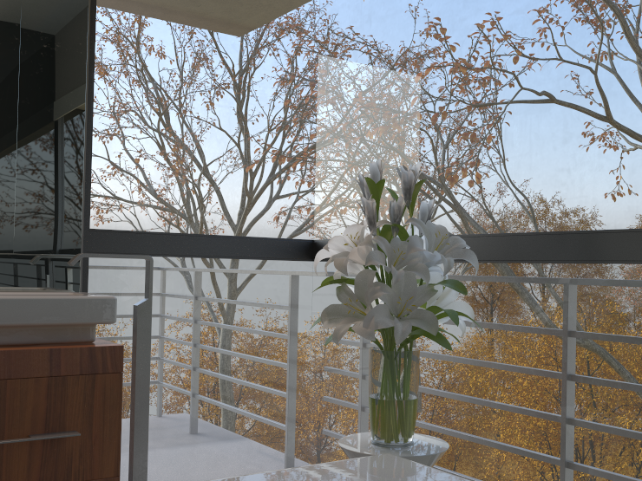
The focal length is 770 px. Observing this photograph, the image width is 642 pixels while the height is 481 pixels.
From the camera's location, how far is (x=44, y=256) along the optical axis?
2.72 metres

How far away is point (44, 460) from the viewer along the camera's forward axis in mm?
2259

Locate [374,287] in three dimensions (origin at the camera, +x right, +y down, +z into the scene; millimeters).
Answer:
(137, 120, 1964)

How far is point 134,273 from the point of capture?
5.27m

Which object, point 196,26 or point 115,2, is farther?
point 196,26

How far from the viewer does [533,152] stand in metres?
4.38

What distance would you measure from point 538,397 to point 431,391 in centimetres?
2946

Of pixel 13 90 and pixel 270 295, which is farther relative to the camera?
pixel 270 295

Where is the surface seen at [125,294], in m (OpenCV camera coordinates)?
(-2.15, 0.59, 8.58)

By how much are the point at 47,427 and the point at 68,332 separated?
0.30 metres

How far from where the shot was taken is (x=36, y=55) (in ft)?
8.94

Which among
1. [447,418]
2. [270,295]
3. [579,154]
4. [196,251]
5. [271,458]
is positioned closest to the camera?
[196,251]

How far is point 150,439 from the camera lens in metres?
8.26

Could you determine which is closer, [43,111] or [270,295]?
[43,111]

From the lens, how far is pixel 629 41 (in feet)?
39.4

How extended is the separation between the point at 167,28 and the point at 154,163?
108cm

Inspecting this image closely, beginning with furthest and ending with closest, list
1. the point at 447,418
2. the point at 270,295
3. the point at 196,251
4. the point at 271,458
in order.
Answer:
the point at 447,418, the point at 271,458, the point at 270,295, the point at 196,251

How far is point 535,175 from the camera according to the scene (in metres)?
4.32

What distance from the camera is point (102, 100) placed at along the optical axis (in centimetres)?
532

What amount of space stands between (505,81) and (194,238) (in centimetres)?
239

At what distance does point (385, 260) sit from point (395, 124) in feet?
34.5

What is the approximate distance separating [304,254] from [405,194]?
1.32m

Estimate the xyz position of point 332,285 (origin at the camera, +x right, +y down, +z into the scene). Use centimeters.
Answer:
(9, 34, 574)
